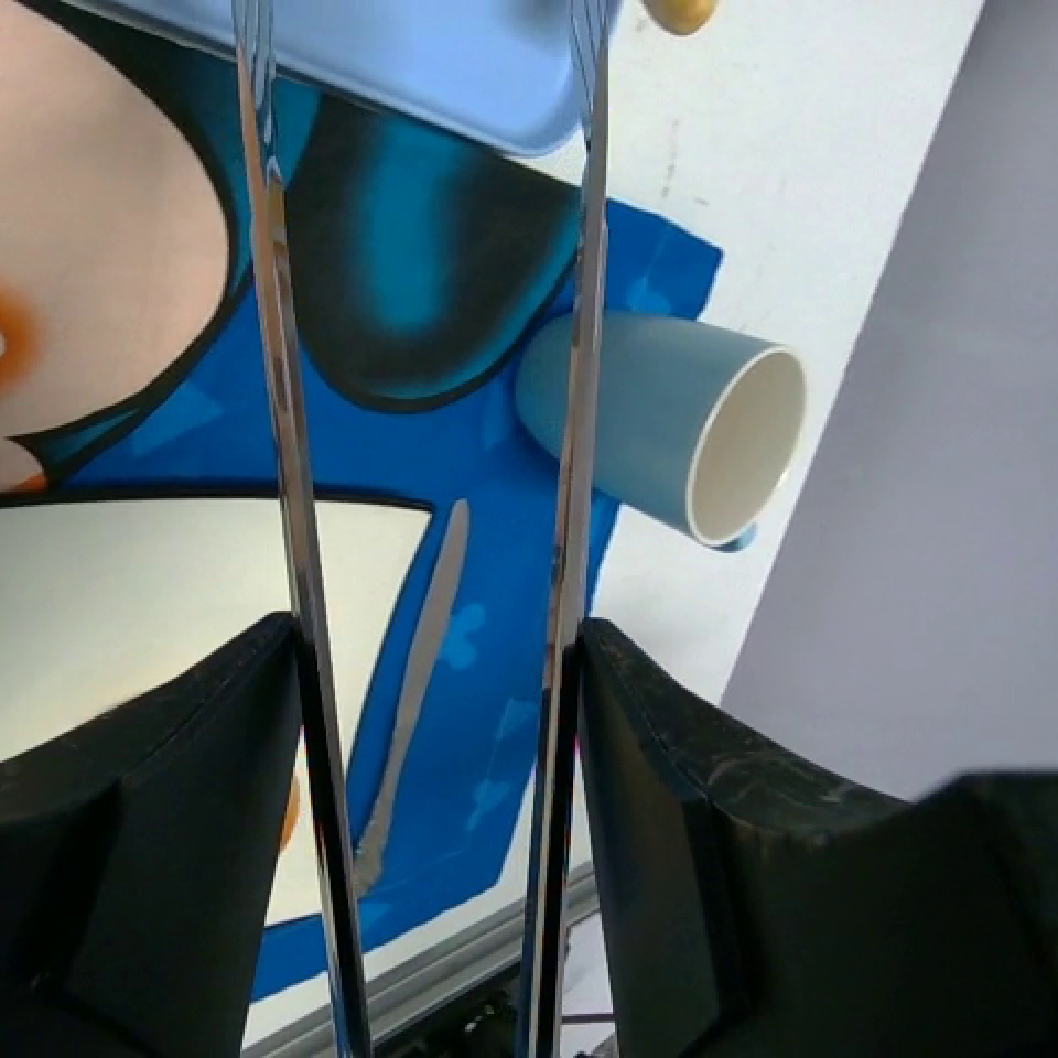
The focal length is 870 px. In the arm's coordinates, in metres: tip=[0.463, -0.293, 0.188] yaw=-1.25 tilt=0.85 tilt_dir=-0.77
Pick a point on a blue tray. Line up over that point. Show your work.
Blue tray: at (477, 67)
Going straight down, the gripper lands at: (56, 396)
Offset right in the image ≈ 0.163 m
Offset up in the image ≈ 0.080 m
Image right, in the arm's axes = (cos(yaw), sin(yaw)) = (cos(-1.25), sin(-1.25)) = (0.315, -0.949)
Image up, in the arm's axes = (-sin(yaw), cos(yaw)) = (0.949, 0.315)
Move = offset right × image right + offset up × image up = 0.163 × (0.315, -0.949) + 0.080 × (0.949, 0.315) = (0.127, -0.129) m
Target = tip + move = (0.463, -0.293) + (0.127, -0.129) = (0.590, -0.422) m
Distance to move = √(0.127² + (-0.129)²) = 0.181 m
Lined up to begin with (within 0.02 m)? 0.181 ≥ 0.02, so no
